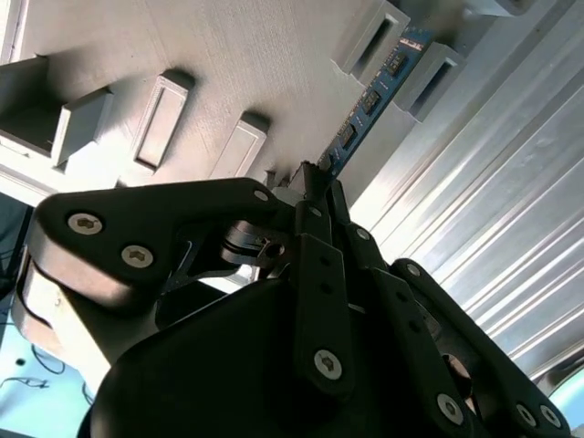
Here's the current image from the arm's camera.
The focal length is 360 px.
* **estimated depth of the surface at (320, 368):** 2.6 inches
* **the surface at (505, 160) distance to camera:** 8.9 inches
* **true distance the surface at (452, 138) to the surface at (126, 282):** 8.1 inches
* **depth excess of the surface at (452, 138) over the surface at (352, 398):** 5.8 inches
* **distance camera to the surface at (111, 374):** 2.2 inches
